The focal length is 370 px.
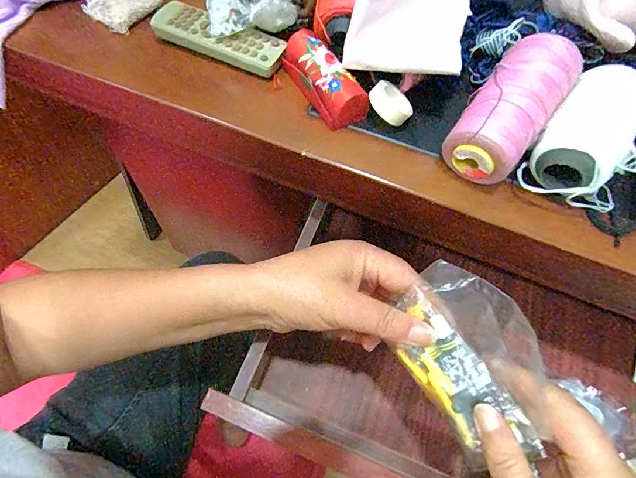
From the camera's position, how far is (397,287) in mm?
263

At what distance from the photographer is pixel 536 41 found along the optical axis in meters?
0.272

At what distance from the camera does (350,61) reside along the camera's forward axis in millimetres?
286

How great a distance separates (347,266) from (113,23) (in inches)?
12.13

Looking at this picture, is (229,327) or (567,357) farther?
(567,357)

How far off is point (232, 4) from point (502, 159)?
0.245m

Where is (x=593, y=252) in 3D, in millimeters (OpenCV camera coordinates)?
(189, 9, 267)

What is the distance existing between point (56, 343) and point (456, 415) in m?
0.289

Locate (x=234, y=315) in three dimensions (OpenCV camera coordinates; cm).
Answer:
(-5.9, 5.4, 26.2)

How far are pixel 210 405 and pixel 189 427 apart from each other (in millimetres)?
279

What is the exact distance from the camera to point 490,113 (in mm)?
247

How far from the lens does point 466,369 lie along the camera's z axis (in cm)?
24.4

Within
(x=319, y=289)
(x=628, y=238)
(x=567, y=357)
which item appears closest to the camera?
(x=319, y=289)

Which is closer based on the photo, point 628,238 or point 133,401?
point 628,238

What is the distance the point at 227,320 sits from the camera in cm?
26.8

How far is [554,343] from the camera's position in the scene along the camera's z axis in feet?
1.373

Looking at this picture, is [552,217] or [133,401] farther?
[133,401]

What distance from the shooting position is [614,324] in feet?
1.418

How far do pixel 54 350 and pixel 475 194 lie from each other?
340 mm

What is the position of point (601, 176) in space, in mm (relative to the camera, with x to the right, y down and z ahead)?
(186, -42, 253)

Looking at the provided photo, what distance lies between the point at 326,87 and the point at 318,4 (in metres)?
0.075

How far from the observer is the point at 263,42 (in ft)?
1.037

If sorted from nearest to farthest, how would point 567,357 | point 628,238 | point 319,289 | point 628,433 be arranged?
1. point 319,289
2. point 628,238
3. point 628,433
4. point 567,357
